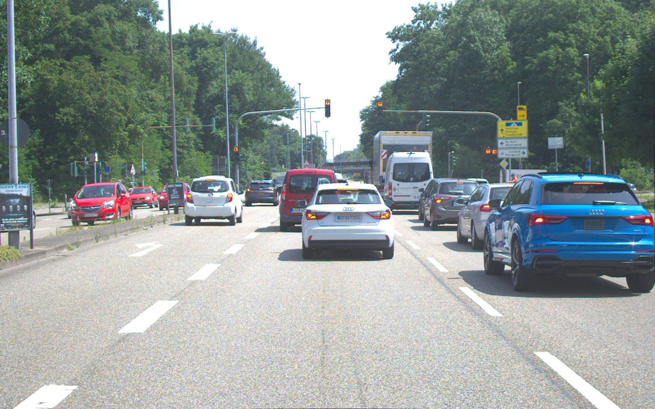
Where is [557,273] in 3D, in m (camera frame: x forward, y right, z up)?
(14.77, 2.93, -0.91)

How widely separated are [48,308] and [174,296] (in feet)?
6.04

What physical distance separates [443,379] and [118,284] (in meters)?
8.69

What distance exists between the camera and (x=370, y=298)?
49.0 feet

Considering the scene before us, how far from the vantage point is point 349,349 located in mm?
10542

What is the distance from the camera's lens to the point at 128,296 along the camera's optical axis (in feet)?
49.4

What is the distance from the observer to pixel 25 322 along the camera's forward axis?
40.6ft

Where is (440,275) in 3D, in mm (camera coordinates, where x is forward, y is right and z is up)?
(18465, 1817, -1181)

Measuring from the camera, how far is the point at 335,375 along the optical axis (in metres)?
9.07

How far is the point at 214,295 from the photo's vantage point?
15.2 meters

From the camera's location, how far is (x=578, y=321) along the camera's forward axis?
12.6m

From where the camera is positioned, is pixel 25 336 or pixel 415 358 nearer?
pixel 415 358

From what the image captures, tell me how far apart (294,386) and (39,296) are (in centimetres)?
722

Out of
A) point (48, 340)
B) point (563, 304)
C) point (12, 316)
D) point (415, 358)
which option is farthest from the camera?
point (563, 304)

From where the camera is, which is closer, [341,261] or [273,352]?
[273,352]

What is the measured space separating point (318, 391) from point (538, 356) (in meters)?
2.52

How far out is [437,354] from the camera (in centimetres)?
1030

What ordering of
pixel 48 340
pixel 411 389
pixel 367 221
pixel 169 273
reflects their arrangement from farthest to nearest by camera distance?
pixel 367 221 → pixel 169 273 → pixel 48 340 → pixel 411 389

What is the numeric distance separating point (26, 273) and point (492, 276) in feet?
24.3

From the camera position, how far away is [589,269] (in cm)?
1471

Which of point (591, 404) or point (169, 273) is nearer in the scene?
point (591, 404)

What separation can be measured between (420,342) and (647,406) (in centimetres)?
331

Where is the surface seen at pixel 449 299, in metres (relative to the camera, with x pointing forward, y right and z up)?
(14.94, 1.59, -1.25)
